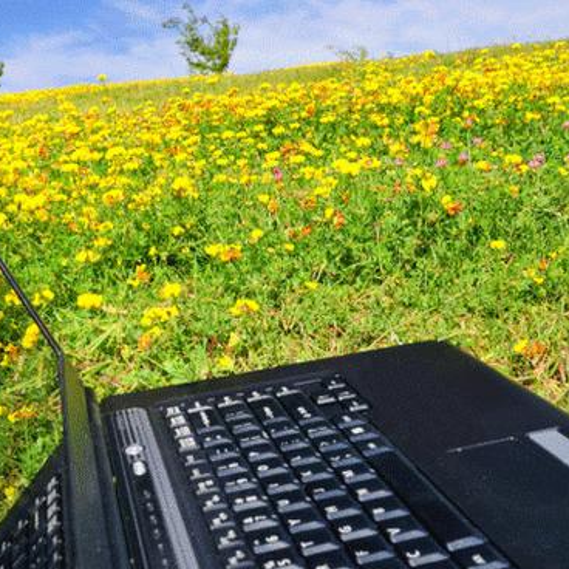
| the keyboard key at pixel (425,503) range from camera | 17.8 inches |
